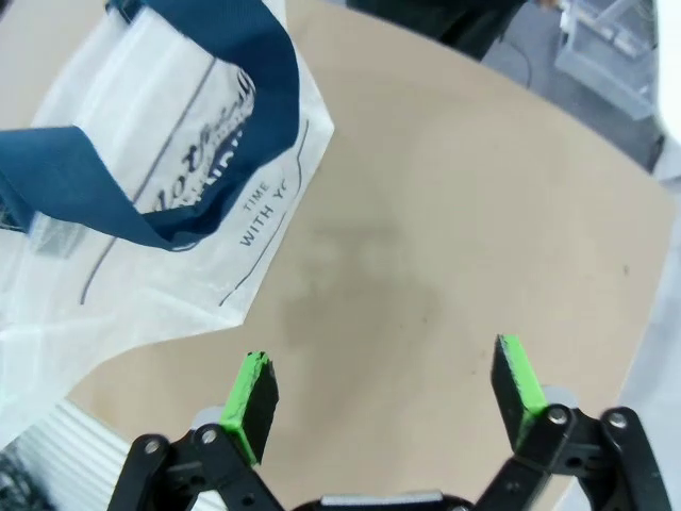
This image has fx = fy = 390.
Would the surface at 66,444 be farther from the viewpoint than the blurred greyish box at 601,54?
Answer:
No.
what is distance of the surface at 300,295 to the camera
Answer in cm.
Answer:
The surface at 300,295 is at a depth of 41 cm.
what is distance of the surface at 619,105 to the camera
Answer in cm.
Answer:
The surface at 619,105 sits 125 cm from the camera.
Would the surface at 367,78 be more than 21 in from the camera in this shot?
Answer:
No.
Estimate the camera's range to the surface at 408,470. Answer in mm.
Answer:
From where the picture was taken, the surface at 408,470 is about 402 mm away.
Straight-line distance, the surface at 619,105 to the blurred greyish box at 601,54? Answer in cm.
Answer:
In the real scene, the surface at 619,105 and the blurred greyish box at 601,54 are separated by 25 cm, point to point.
